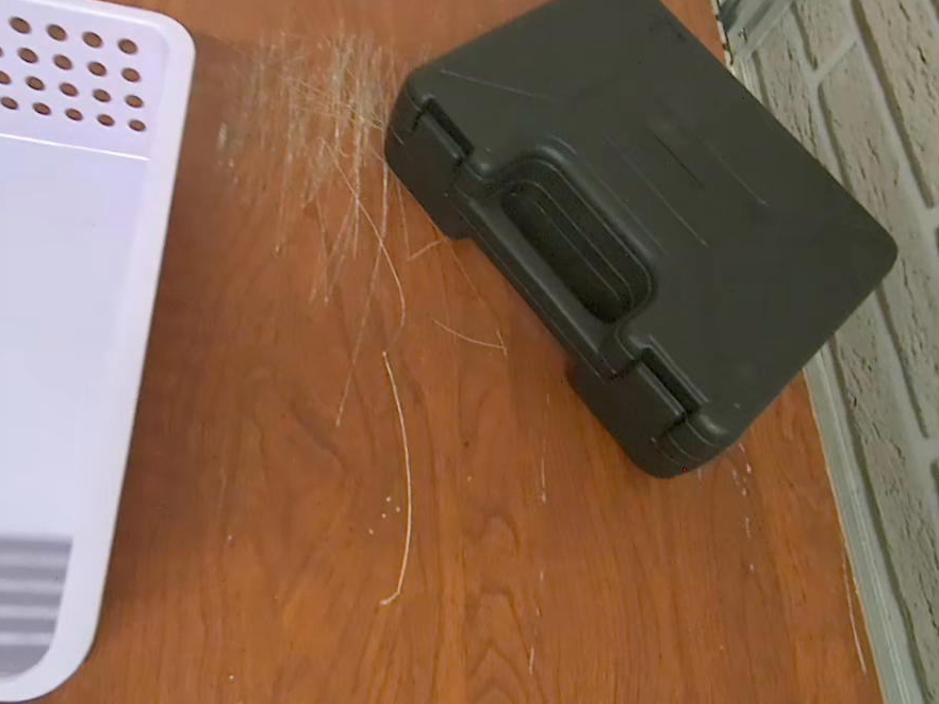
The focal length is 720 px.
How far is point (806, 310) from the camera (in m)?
0.348
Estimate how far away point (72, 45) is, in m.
0.315
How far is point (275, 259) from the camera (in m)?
0.363
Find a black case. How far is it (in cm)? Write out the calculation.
Location: (580, 144)
Opposite edges: (466, 45), (791, 378)
Size in pixels = √((791 - 466)² + (378 - 45)²) = 465 px
Real size ≈ 21.7 cm
Depth = focal length · real size / size in pixels = 720 · 21.7 / 465 = 33.6 cm
